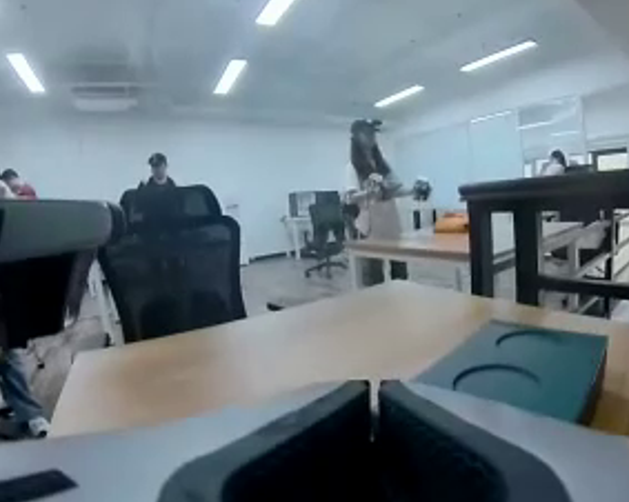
Looking through the camera, point (616, 418) is about 0.25 meters away.
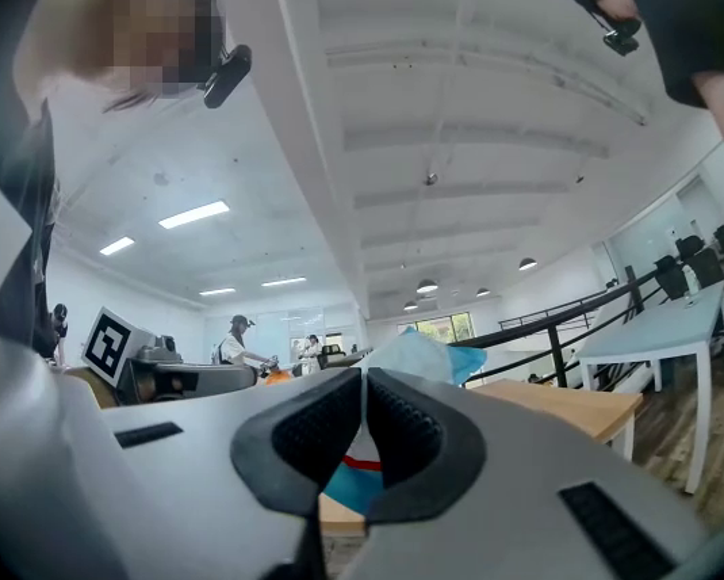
Looking through the camera, point (303, 285) is about 6.93 meters away.
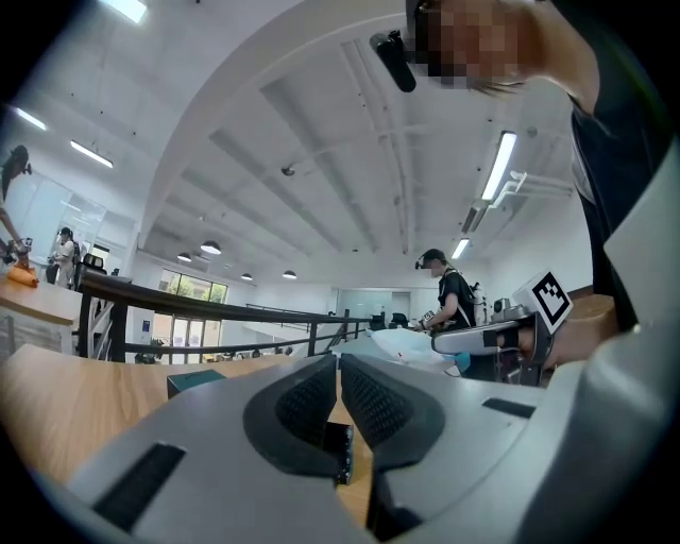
Looking through the camera, point (360, 203) is about 3.93 meters away.
